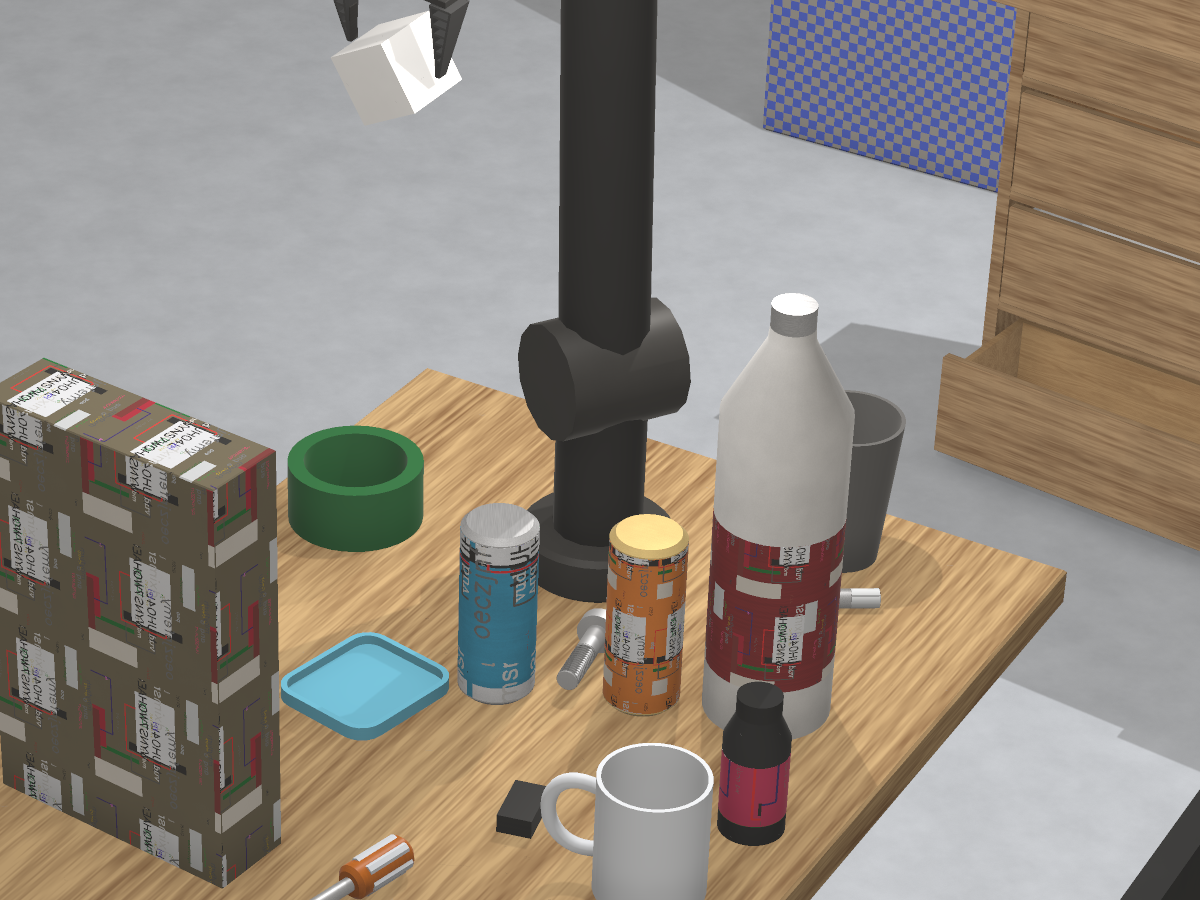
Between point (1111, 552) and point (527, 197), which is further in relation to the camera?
point (527, 197)

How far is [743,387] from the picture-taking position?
7.464ft

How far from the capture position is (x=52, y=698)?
223.8 cm

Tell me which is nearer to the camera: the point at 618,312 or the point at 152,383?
the point at 618,312

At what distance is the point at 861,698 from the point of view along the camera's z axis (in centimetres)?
242.5

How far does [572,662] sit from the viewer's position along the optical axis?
7.912 ft

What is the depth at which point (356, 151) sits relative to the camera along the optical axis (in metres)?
4.524

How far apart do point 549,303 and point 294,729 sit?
1.864 meters

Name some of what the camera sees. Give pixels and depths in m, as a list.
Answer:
- block (520,810): 2.279 m
- box (139,621): 2.157 m

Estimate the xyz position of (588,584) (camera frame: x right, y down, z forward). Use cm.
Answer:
(-0.8, 9.5, 250.4)

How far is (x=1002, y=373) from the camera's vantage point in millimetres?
3811

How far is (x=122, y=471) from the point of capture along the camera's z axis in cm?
210.8

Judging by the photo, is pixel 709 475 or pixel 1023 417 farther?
pixel 1023 417

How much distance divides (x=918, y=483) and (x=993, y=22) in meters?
0.774

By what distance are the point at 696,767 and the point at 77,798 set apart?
1.312ft

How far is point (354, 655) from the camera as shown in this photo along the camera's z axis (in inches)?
96.18

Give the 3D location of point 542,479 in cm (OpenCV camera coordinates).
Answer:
(-4.3, 2.2, 265.8)

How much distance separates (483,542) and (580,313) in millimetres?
190
